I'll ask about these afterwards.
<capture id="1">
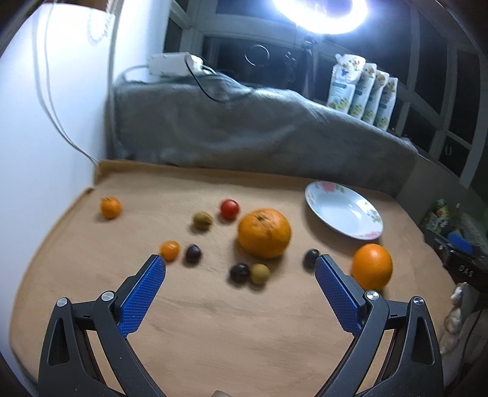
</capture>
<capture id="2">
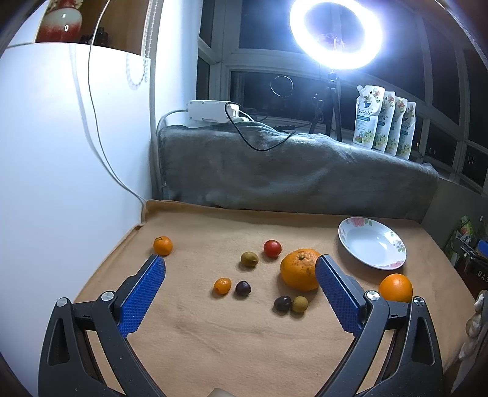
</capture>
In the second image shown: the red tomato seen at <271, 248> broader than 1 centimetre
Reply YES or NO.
YES.
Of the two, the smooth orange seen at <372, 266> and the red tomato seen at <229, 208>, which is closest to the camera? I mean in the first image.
The smooth orange.
